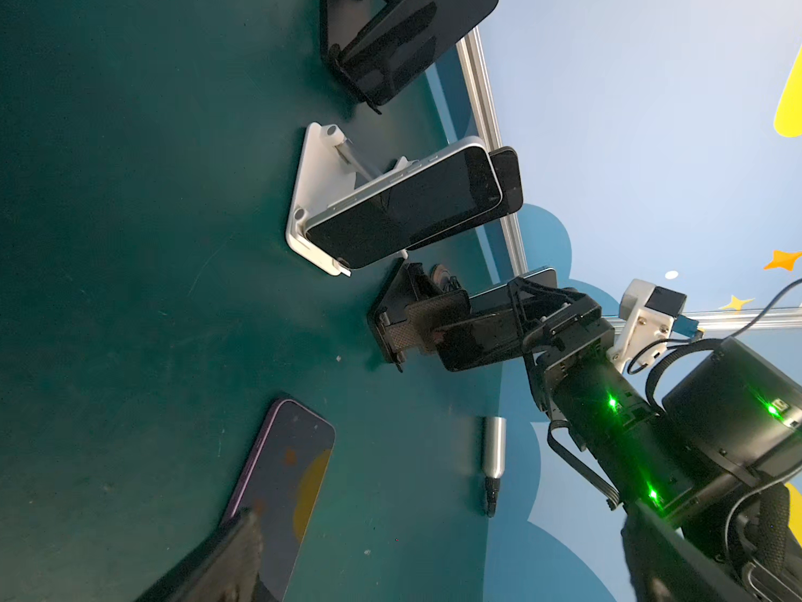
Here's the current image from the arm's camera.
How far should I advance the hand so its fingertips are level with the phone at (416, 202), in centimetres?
21cm forward.
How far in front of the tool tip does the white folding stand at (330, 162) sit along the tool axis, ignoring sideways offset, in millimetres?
269mm forward.
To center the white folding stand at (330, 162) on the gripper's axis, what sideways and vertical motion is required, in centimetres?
You'd move 9cm to the left and 6cm up.
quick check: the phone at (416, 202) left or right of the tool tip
The answer is left.
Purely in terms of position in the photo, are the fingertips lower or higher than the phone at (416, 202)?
In the photo, the fingertips appear lower than the phone at (416, 202).
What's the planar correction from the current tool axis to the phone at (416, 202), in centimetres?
Shift 2cm to the left and 4cm up.
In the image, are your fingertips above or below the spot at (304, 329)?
In the image, the fingertips are below the spot at (304, 329).
